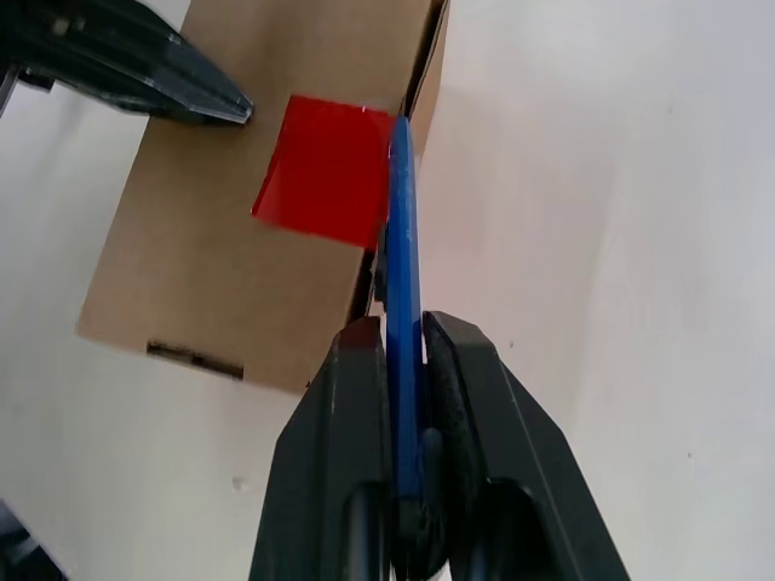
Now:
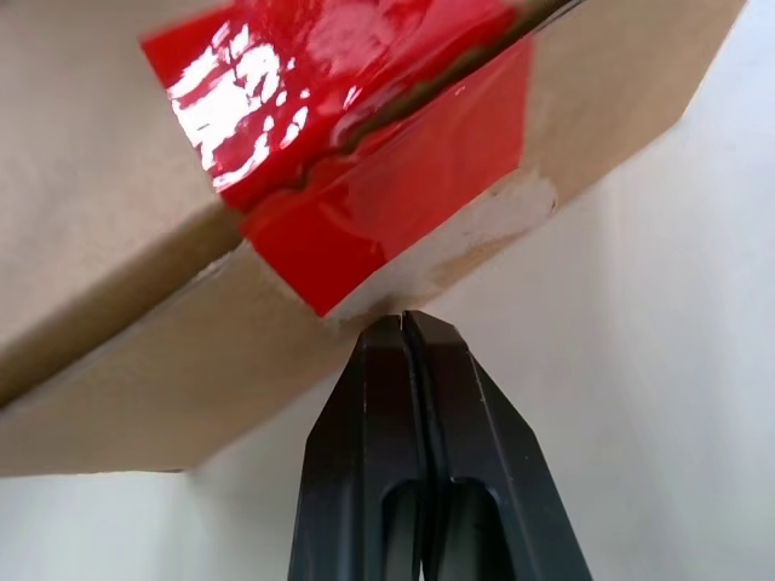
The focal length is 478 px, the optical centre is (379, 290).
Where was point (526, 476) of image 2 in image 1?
on the gripper
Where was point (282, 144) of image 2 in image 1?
moved
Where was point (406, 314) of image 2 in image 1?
on the gripper
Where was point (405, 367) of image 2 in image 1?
on the gripper
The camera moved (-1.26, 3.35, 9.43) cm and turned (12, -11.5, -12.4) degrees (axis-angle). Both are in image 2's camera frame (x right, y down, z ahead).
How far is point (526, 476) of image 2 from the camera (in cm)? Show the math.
In image 1: it moves with the camera, so can't triangulate
Depth: about 5.8 cm
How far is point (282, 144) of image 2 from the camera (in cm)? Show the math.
In image 1: it moved, so can't triangulate
Depth: about 5.4 cm
